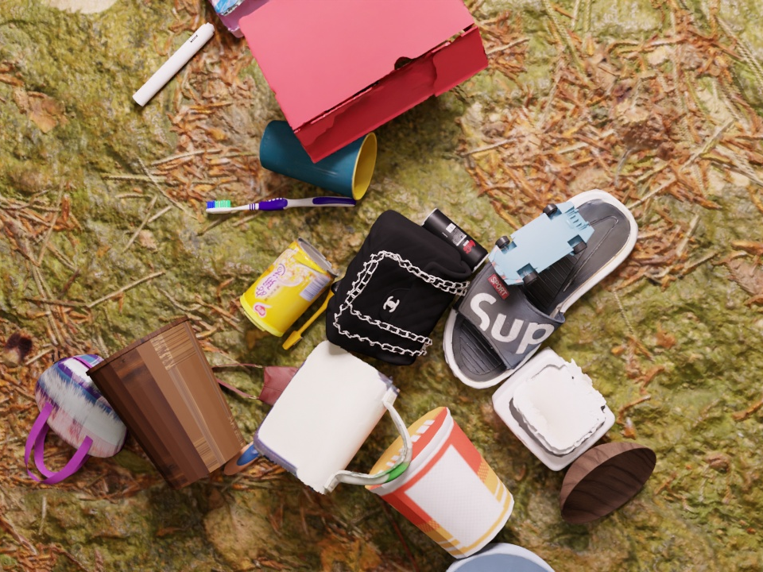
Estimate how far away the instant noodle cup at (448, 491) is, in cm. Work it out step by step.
Edges: (396, 437), (495, 536)
Physical size ≈ 15.3 cm
Apparent size = sqrt((495 - 396)^2 + (536 - 437)^2) = 140 px
Focal length ≈ 730 px
Distance from the camera = focal length * physical size / apparent size = 730 * 15.3 / 140 = 79.8 cm
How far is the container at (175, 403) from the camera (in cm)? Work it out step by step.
Edges: (135, 341), (209, 474)
Physical size ≈ 17.9 cm
Apparent size = sqrt((209 - 135)^2 + (474 - 341)^2) = 152 px
Distance from the camera = focal length * physical size / apparent size = 730 * 17.9 / 152 = 86.0 cm
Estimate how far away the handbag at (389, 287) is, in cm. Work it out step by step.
Edges: (427, 229), (351, 352)
Physical size ≈ 15.7 cm
Apparent size = sqrt((427 - 351)^2 + (352 - 229)^2) = 145 px
Distance from the camera = focal length * physical size / apparent size = 730 * 15.7 / 145 = 79.0 cm
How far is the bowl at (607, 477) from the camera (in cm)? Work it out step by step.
Edges: (561, 510), (654, 452)
Physical size ≈ 11.8 cm
Apparent size = sqrt((654 - 561)^2 + (510 - 452)^2) = 110 px
Distance from the camera = focal length * physical size / apparent size = 730 * 11.8 / 110 = 78.3 cm
